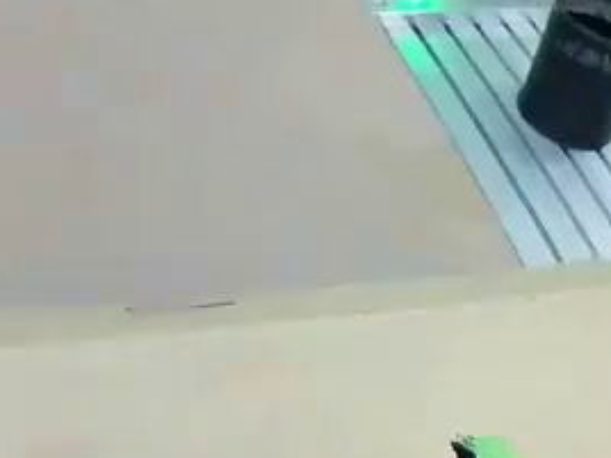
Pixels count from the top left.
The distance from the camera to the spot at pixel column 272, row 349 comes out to 18.6 cm.
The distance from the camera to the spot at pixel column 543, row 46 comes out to 58.8 cm.
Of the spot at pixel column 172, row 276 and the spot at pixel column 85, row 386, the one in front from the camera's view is the spot at pixel column 85, row 386.
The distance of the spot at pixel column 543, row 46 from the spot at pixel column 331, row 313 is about 45.5 cm.
